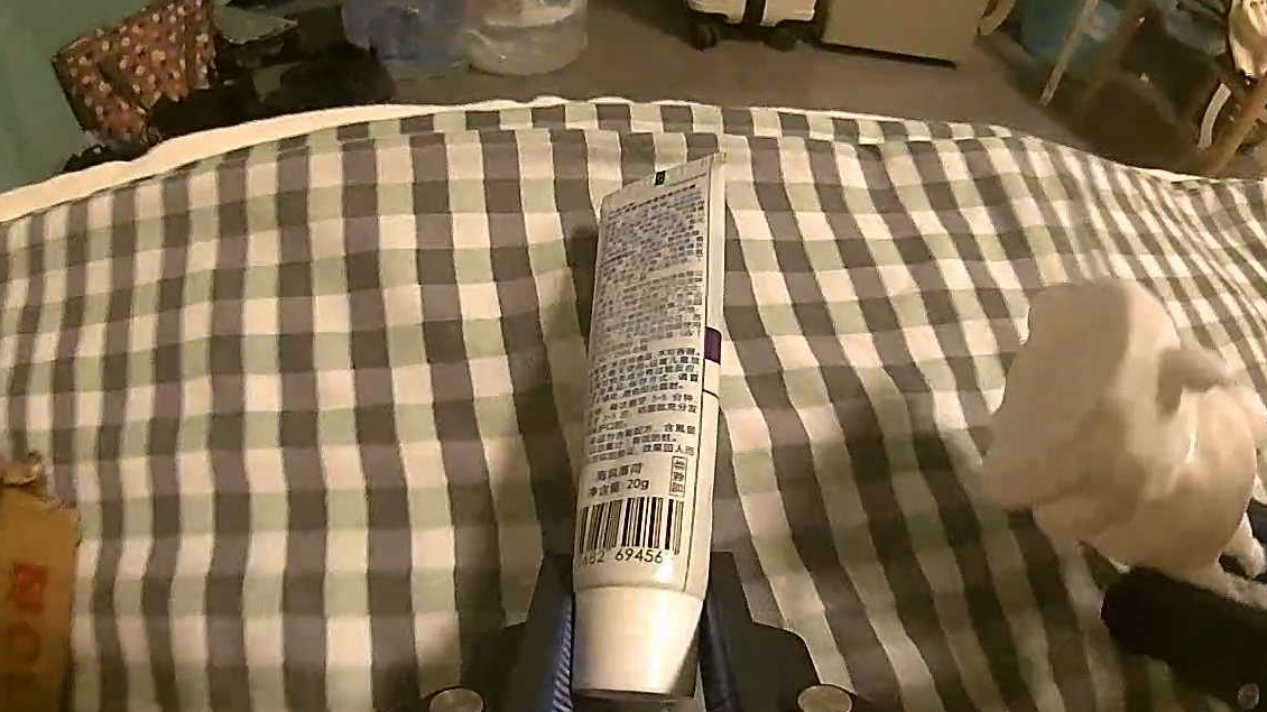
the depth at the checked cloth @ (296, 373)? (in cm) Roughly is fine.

15 cm

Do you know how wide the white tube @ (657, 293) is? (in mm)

23 mm

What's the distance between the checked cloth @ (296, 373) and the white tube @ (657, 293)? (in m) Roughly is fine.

0.09 m

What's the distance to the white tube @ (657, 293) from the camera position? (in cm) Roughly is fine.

13 cm

